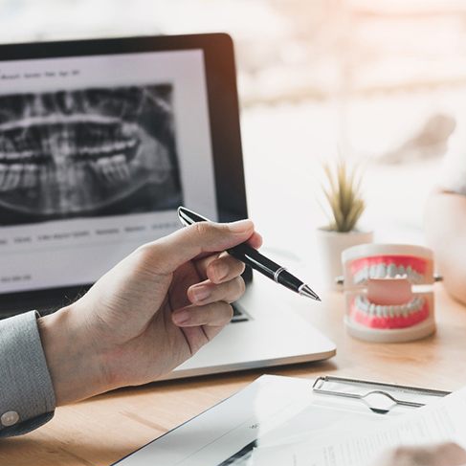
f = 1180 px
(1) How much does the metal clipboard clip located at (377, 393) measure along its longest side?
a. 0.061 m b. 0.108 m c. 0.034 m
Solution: b
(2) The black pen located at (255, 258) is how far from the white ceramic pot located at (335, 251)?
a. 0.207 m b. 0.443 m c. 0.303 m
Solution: c
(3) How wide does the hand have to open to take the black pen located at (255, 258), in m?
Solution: 0.013 m
